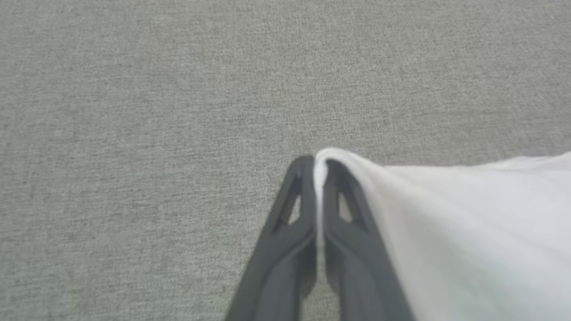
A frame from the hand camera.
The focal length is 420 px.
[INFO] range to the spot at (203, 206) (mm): 195
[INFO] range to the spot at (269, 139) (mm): 211
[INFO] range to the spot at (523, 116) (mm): 209
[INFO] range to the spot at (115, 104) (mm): 228
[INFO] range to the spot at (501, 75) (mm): 224
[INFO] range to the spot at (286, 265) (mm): 73
